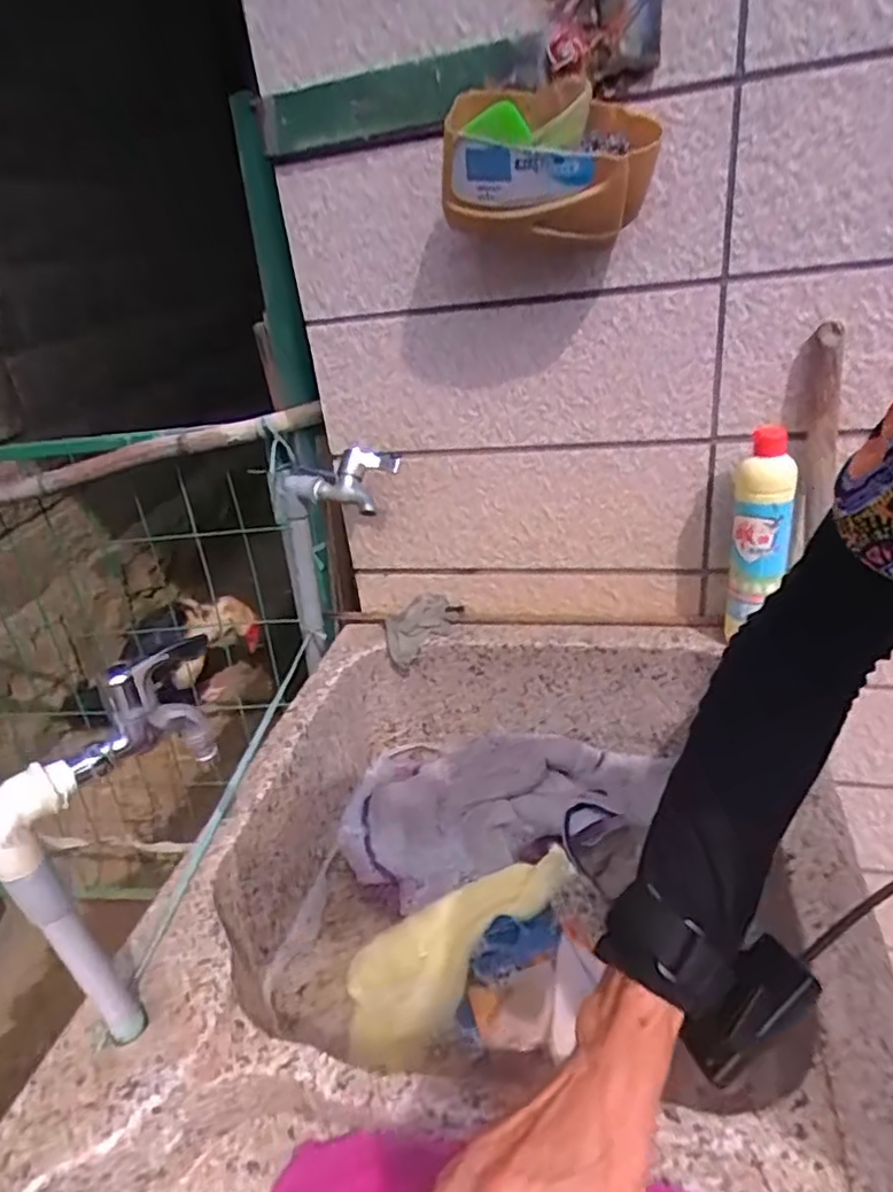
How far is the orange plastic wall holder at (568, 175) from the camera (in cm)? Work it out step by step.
Opposite edges: (442, 159), (658, 159)
Real size: about 18.2 cm
Size in the image = 658 - 442 = 216 px
Focal length: about 690 px
Depth = focal length * real size / size in the image = 690 * 18.2 / 216 = 58.1 cm
